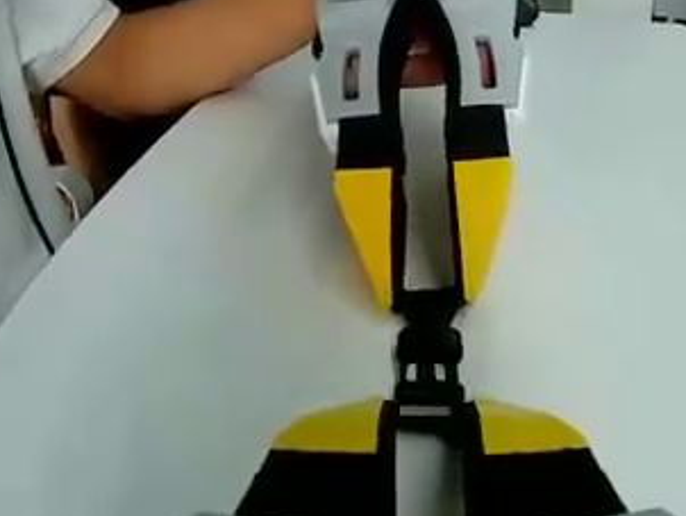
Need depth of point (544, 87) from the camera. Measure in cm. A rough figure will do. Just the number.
32
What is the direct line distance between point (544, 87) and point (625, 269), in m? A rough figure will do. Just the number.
0.21
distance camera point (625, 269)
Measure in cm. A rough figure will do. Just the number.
17
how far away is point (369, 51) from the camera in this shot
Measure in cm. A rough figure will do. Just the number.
17
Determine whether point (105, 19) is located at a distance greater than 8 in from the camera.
yep
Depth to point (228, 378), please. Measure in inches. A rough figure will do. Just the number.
6
